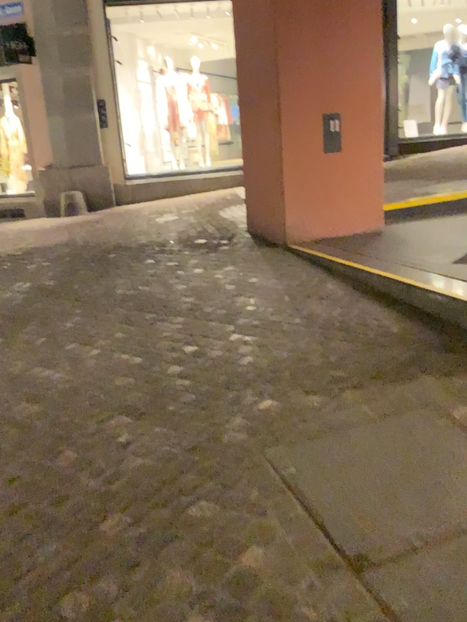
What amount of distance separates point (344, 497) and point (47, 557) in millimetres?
980

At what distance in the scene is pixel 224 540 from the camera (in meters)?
1.99

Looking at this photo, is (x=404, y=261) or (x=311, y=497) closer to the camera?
(x=311, y=497)

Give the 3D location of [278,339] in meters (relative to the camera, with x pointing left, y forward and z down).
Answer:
(-0.25, 3.49, 0.15)

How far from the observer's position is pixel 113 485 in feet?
7.75

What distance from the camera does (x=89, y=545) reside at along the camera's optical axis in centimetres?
206

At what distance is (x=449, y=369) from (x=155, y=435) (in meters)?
1.35

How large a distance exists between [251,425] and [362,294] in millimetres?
1673

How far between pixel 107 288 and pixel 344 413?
2.79 meters

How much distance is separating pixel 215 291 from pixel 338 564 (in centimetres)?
282

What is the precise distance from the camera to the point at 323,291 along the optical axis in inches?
165

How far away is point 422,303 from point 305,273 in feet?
3.88

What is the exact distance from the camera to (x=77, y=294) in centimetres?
492

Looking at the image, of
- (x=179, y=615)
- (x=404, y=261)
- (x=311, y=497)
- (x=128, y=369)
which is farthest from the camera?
(x=404, y=261)

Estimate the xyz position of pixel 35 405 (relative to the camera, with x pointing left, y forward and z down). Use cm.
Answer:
(98, 315, 47)

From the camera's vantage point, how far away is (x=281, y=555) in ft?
6.19

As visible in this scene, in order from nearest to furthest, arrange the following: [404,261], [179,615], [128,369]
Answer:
[179,615] → [128,369] → [404,261]

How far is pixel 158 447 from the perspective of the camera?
259 centimetres

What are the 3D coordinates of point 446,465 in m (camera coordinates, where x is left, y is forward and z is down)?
(-0.74, 2.20, 0.53)

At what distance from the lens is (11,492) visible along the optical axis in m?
2.43

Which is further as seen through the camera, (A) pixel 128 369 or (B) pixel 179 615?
(A) pixel 128 369

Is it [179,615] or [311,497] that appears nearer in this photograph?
[179,615]

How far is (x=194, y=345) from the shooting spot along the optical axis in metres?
3.58
